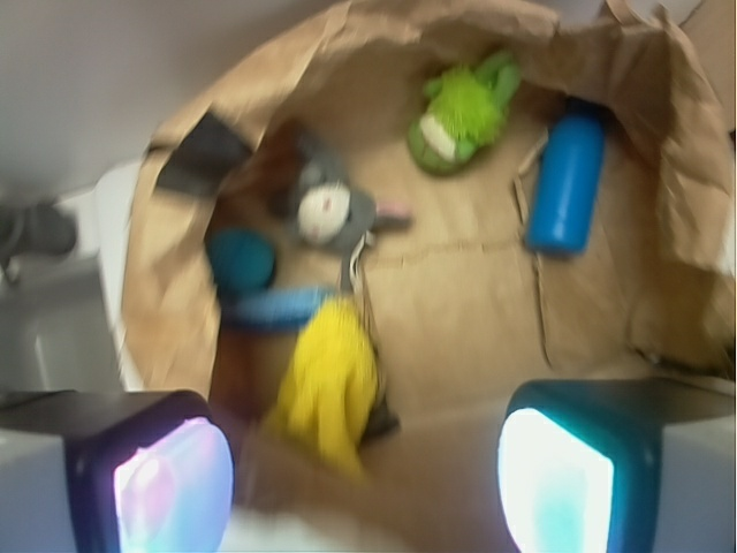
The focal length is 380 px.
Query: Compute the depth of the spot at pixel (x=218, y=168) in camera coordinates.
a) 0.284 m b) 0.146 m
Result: b)
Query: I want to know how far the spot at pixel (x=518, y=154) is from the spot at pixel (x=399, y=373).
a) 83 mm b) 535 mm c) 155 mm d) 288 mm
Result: c)
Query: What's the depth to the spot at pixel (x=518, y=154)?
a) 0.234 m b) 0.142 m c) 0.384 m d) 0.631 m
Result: a)
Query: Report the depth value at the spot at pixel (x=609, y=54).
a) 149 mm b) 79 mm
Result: a)
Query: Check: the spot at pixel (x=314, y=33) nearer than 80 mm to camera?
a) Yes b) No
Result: b)
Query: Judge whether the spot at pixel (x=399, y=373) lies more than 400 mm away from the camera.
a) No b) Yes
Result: a)
